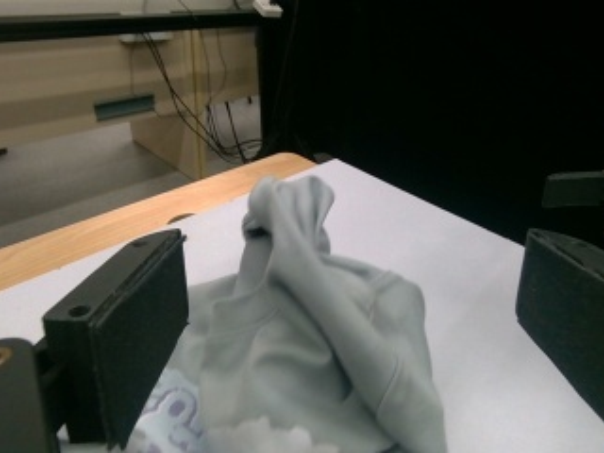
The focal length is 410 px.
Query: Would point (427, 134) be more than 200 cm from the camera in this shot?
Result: no
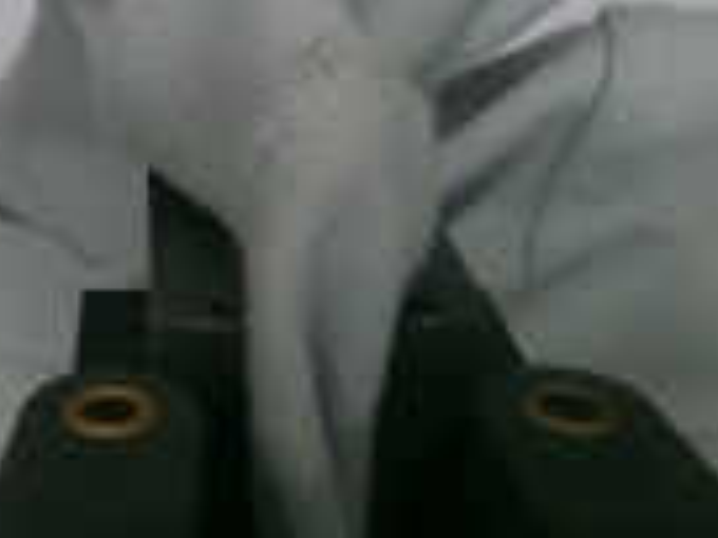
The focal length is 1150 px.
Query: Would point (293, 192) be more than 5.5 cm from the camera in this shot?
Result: yes
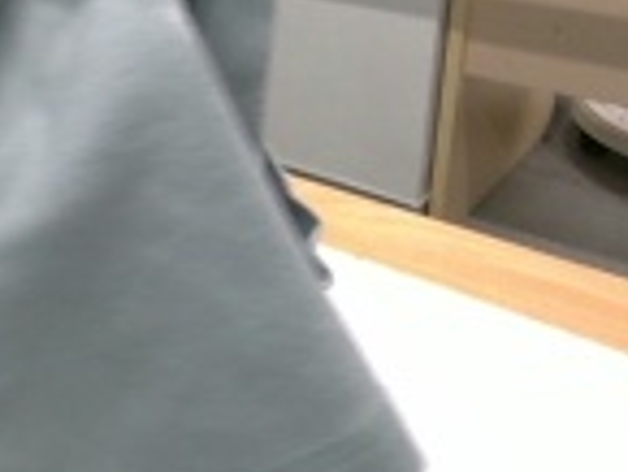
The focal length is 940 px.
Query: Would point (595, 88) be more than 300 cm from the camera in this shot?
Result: no
